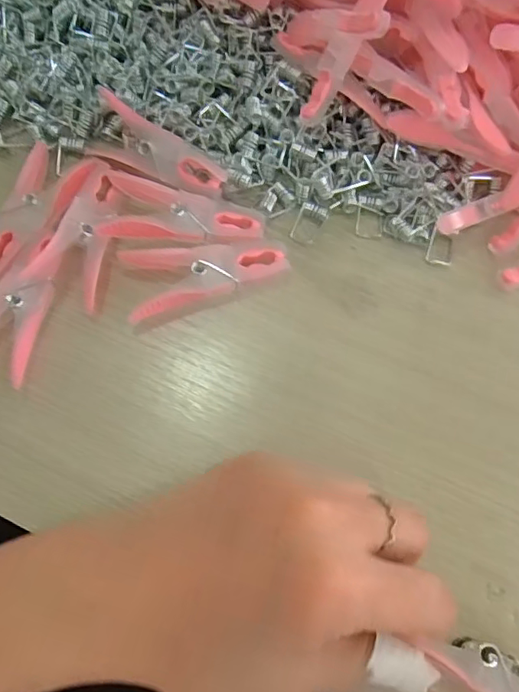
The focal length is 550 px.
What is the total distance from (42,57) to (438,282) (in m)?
0.247

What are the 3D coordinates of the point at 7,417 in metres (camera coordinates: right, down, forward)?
(-0.112, 0.032, 0.244)

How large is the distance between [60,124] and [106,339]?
0.420ft

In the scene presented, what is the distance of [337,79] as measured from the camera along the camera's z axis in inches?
10.55

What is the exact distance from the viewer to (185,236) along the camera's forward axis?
0.267 metres

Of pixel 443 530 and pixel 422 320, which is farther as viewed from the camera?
pixel 422 320

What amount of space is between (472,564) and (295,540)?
0.100 meters

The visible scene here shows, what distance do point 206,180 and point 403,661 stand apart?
221 millimetres

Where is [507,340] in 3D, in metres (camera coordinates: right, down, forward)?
(0.117, -0.003, 0.259)

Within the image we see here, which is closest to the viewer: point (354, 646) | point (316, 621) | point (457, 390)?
point (316, 621)

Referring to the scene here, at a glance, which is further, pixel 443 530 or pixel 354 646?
pixel 443 530

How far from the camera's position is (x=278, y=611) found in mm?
157

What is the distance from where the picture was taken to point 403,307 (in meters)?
0.266

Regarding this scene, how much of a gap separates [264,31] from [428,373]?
20.4cm

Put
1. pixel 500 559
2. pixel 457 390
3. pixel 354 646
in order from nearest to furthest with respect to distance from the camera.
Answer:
pixel 354 646 < pixel 500 559 < pixel 457 390

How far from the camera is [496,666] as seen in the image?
18.8 centimetres

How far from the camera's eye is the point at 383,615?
161mm

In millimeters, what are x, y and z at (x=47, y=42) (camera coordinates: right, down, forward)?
(-118, -169, 305)

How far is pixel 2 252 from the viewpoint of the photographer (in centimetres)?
26.2

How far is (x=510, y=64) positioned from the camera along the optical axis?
27.5 centimetres

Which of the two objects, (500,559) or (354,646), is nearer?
(354,646)

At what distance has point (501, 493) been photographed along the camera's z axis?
0.235 m

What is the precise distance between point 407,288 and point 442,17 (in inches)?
4.93
